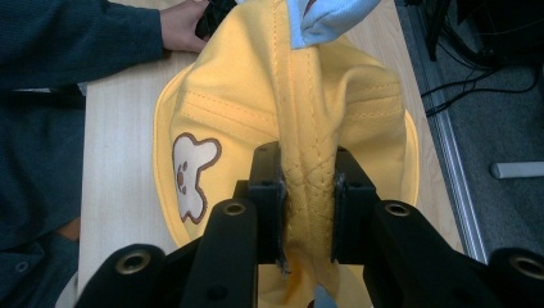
How far does the blue ear at column 327, row 16 lie from the point of view of this shot?
A: 4.2cm B: 14.0cm C: 7.7cm
C
How far does the spot at pixel column 517, row 46 sit from the blue ear at column 327, row 16?
A: 181.6cm B: 321.5cm
A
Give me the range from the camera to the spot at pixel column 470, row 227.
A: 71.1cm B: 119.9cm
B
Can you tell if the spot at pixel column 204, row 131 is closer to the camera than the spot at pixel column 226, row 244?
A: Yes B: No
B
i need the depth for the spot at pixel column 239, row 199
A: 7.7cm B: 22.9cm C: 4.5cm D: 13.3cm
A
What depth does the camera see the spot at pixel column 531, row 114 at?
A: 145.7cm B: 70.9cm
A
Order the spot at pixel column 272, row 209 and the spot at pixel column 517, row 46 by distance to the camera: which is closest?
A: the spot at pixel column 517, row 46 B: the spot at pixel column 272, row 209
B
How far apart, point to point, are the spot at pixel column 204, row 131 and the spot at pixel column 470, row 227?
A: 96.3cm B: 142.8cm
B
